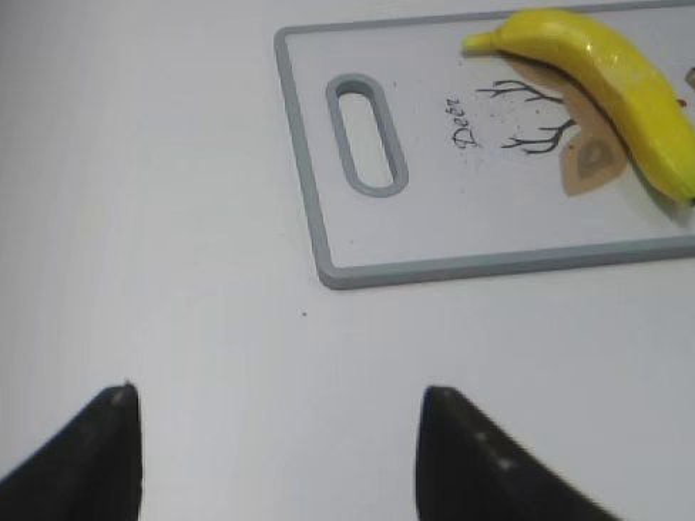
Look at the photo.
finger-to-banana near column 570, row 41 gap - 0.44 m
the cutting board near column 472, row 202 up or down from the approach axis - down
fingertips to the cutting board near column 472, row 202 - 0.34 m
